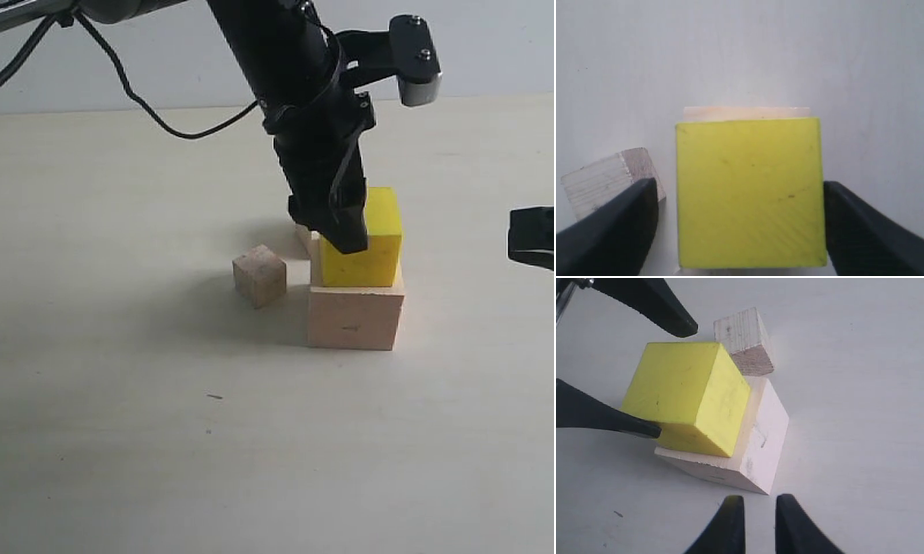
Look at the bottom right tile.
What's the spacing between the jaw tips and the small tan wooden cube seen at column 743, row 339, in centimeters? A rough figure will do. 25 centimeters
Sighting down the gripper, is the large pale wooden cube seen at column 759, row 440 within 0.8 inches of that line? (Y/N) N
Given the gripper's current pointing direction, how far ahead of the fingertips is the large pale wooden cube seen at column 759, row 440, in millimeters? 150 millimeters
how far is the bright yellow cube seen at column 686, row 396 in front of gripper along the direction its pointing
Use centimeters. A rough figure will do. 10 centimeters
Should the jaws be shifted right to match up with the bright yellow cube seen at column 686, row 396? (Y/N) N
